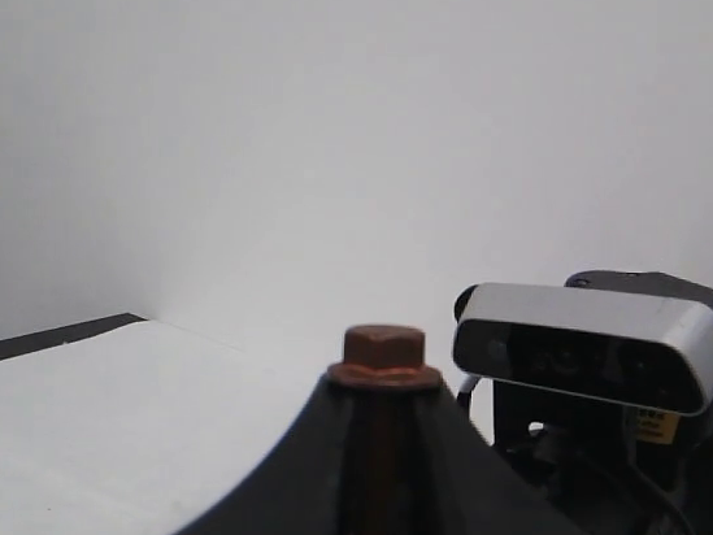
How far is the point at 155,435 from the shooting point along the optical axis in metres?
0.59

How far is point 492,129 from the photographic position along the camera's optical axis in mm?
656

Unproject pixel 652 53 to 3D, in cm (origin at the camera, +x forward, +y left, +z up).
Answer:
(58.8, -27.3, 19.7)

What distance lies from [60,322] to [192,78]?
1.389ft

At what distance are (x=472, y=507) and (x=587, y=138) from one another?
608 millimetres

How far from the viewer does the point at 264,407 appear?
698 millimetres

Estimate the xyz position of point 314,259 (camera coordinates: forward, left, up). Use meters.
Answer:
(0.771, 0.050, 0.010)

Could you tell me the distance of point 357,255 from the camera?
748 mm

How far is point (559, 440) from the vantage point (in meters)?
0.21

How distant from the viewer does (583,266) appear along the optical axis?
64.6cm

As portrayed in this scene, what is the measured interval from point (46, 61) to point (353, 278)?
0.52m

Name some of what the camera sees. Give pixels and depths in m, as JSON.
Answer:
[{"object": "upright bolt", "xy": [382, 349], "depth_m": 0.112}]

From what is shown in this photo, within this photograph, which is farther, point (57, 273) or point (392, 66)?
point (57, 273)

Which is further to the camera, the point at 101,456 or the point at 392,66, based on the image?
the point at 392,66

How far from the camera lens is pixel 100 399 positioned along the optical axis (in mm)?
633

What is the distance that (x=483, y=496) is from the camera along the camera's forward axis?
0.08m

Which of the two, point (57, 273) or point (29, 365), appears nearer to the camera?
point (29, 365)

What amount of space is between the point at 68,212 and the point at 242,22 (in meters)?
0.38
